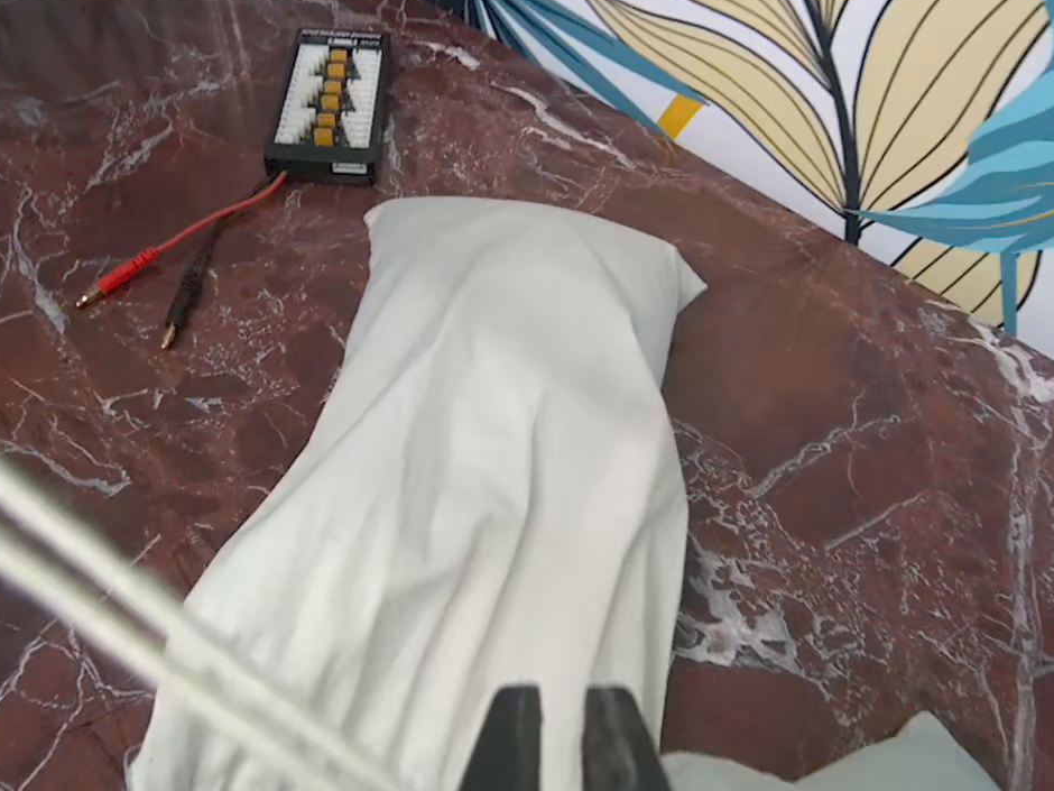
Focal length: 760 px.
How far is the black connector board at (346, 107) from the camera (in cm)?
50.4
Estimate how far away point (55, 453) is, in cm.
35.1
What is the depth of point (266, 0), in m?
0.61
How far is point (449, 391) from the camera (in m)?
0.29
